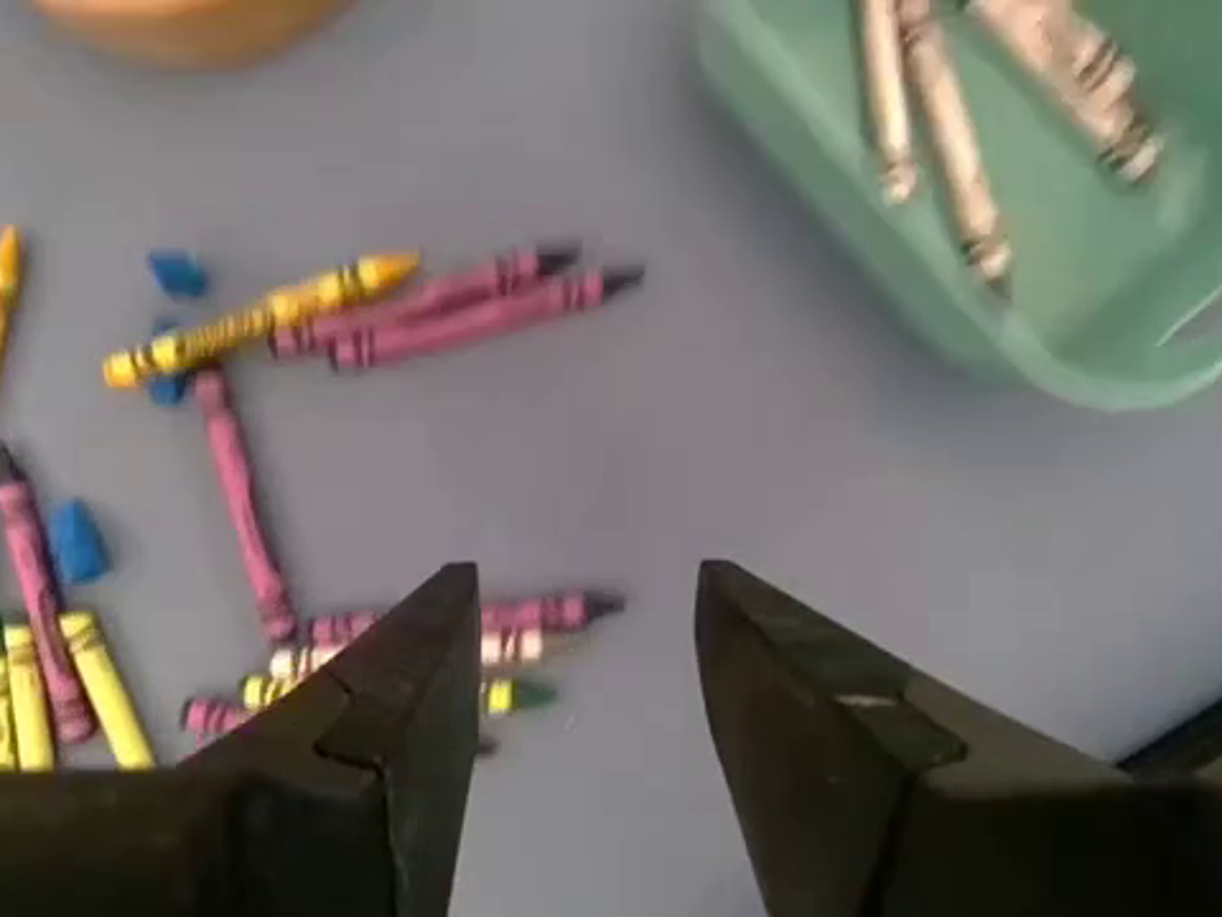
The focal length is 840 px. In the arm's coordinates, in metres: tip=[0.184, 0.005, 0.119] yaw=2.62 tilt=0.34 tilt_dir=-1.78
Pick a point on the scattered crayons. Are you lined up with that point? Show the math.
Scattered crayons: pixel (240, 485)
Going straight down, the gripper lands at: (607, 506)
Error right in the picture ≈ -0.105 m
Error up in the picture ≈ 0.006 m
Picture right, in the arm's axes = (cos(yaw), sin(yaw)) = (cos(2.62), sin(2.62)) = (-0.867, 0.498)
Picture up, in the arm's axes = (-sin(yaw), cos(yaw)) = (-0.498, -0.867)
Move = error right × picture right + error up × picture up = -0.105 × (-0.867, 0.498) + 0.006 × (-0.498, -0.867) = (0.088, -0.057) m
Target = tip + move = (0.184, 0.005) + (0.088, -0.057) = (0.272, -0.052) m
Length of the move = √(0.088² + (-0.057)²) = 0.105 m
Lined up (within 0.02 m)? 0.105 ≥ 0.02, so no
